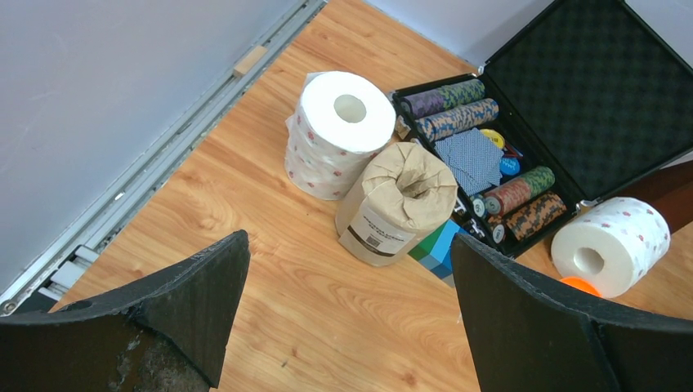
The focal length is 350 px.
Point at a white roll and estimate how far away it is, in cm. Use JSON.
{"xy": [610, 245], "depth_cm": 45.0}
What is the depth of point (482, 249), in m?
0.120
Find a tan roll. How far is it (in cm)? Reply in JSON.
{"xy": [398, 204], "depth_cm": 34.5}
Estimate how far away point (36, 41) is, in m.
0.253
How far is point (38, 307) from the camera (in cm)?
32.6
